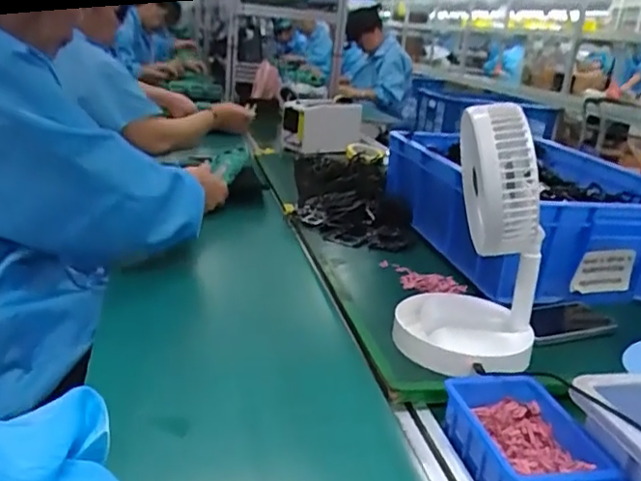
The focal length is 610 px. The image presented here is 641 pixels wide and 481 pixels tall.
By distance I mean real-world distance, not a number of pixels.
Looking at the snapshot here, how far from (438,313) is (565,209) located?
0.661 ft

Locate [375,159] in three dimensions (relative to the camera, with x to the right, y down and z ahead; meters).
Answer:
(0.121, -0.179, 1.364)

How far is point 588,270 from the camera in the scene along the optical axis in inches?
32.10

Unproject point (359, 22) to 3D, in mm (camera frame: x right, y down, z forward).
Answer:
(112, -624, 1760)

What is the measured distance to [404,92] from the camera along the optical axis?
2.617 meters

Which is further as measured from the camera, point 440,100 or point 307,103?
point 440,100

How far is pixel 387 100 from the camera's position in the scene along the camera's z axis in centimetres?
259.3

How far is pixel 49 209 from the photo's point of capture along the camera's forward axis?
75.7 centimetres

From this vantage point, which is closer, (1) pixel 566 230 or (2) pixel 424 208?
(1) pixel 566 230

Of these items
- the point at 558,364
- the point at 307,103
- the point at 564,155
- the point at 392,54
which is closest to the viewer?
the point at 558,364

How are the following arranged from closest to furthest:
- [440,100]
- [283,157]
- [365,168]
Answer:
[365,168], [283,157], [440,100]

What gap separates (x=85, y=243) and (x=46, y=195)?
0.092 meters

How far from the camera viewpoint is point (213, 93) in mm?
1934

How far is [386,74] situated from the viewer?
2351mm

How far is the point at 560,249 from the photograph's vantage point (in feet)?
2.576

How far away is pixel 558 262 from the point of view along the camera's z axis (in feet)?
2.611

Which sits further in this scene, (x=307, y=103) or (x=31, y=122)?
(x=307, y=103)

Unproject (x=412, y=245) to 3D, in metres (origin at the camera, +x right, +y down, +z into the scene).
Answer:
(0.152, 0.009, 1.011)

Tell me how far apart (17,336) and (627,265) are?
80.1cm

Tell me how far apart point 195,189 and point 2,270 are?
10.05 inches

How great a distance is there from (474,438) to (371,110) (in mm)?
2224

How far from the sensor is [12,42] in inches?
24.40

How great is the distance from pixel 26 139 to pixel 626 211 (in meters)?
0.719
